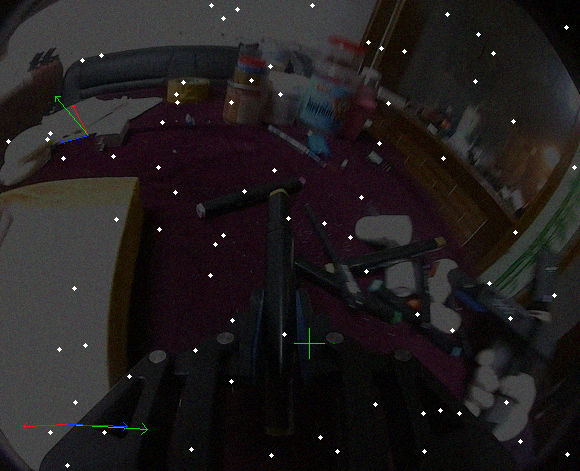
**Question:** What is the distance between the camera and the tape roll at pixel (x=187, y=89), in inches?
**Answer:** 15.9 in.

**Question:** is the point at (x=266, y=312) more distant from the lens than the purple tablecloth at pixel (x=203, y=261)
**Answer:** No.

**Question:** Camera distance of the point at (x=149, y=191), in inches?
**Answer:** 8.9 in.

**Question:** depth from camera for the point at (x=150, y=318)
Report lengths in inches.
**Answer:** 5.7 in.

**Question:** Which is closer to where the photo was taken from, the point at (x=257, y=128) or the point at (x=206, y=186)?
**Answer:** The point at (x=206, y=186).

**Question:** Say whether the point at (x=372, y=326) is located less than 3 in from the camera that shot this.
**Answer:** No.

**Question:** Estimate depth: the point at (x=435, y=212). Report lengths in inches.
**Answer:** 14.9 in.

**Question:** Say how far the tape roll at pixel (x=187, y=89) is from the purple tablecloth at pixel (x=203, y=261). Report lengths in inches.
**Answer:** 17.5 in.

